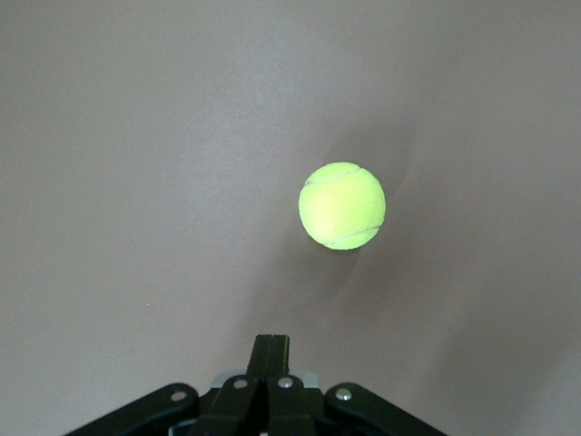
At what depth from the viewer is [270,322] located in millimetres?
309

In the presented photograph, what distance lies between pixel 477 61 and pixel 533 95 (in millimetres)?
55

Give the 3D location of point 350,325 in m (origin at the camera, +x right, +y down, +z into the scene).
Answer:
(0.051, 0.091, 0.309)

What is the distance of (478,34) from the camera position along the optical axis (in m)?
0.28

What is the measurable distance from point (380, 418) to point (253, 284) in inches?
8.50

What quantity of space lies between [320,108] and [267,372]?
0.22 metres

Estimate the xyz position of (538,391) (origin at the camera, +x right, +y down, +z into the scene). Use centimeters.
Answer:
(22.2, 15.3, 31.5)

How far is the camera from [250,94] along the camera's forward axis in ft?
0.95

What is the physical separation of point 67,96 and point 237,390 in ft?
0.95

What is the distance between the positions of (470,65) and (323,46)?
0.12 m

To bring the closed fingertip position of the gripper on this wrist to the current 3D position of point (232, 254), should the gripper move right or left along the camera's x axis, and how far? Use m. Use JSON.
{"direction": "left", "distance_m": 0.042}

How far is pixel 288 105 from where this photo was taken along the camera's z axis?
0.950ft

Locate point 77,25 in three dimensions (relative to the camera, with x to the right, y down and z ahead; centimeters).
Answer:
(-17.4, -15.9, 28.2)

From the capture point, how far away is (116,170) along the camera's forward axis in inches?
11.60

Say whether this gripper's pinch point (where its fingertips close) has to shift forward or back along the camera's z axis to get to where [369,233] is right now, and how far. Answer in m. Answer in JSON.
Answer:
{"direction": "forward", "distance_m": 0.094}

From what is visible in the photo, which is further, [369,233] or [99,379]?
[99,379]

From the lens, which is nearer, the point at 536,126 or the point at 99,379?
the point at 536,126

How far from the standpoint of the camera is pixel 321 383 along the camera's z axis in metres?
0.32

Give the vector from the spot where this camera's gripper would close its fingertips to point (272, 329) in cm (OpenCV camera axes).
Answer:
(-0.8, 3.2, 14.5)

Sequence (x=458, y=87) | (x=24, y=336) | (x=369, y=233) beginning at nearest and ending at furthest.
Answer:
(x=369, y=233) → (x=458, y=87) → (x=24, y=336)

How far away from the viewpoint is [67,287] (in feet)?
1.00

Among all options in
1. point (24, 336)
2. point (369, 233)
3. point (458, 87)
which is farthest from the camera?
point (24, 336)

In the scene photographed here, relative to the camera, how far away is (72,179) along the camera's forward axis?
0.969 feet

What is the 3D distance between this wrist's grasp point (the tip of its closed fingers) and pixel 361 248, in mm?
159

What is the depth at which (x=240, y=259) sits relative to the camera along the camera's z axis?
0.994ft

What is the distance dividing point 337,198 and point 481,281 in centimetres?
16.0

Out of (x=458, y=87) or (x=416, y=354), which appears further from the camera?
(x=416, y=354)
